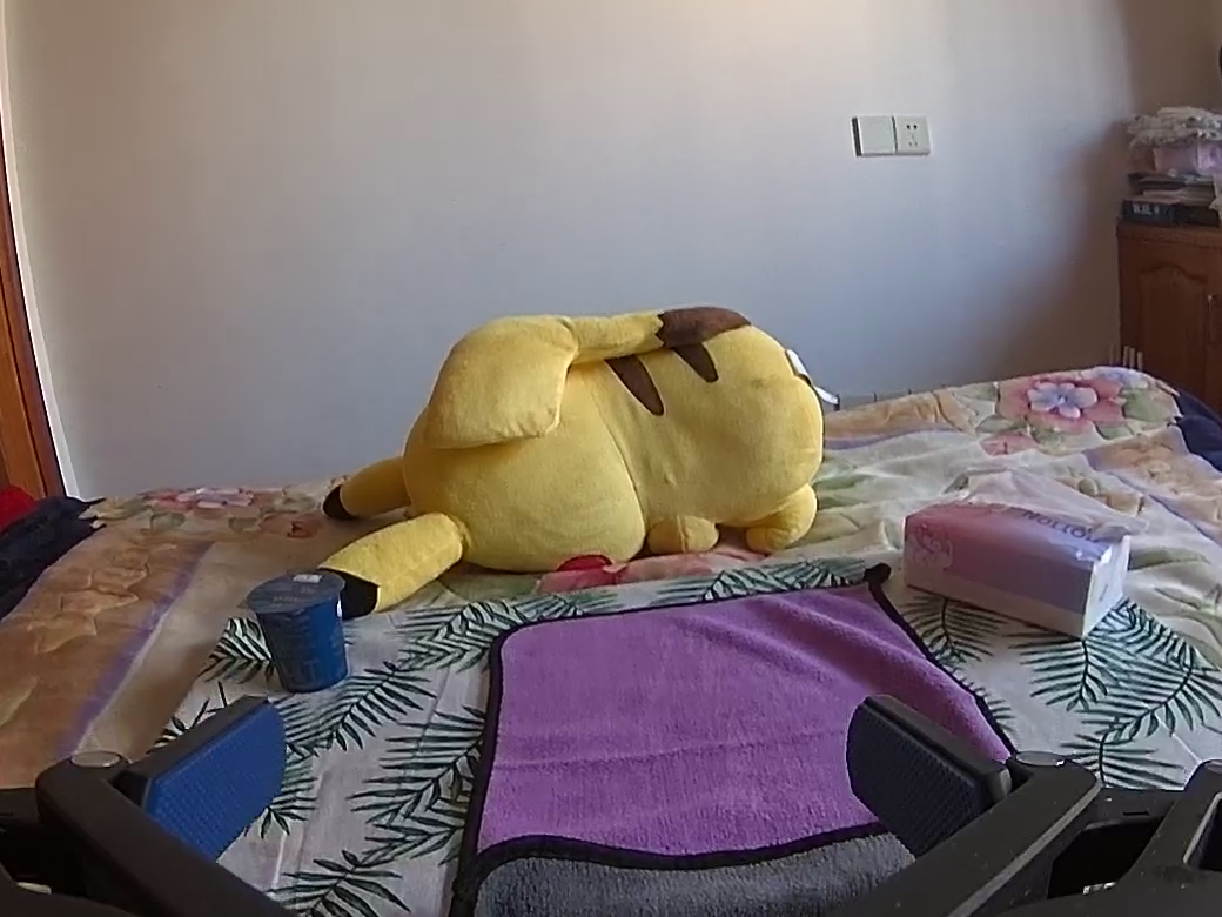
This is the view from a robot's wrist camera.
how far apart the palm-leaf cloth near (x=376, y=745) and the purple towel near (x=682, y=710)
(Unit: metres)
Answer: About 0.176 m.
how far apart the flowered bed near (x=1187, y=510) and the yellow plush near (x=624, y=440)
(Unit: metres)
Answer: About 0.552 m.
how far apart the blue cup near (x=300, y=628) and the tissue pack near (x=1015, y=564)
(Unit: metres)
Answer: About 0.465 m.
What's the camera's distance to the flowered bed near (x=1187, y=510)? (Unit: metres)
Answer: Close to 0.691 m.
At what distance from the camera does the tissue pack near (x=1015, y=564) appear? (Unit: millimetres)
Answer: 524 mm from the camera.
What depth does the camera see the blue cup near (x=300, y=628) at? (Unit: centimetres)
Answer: Maybe 53.2 cm.
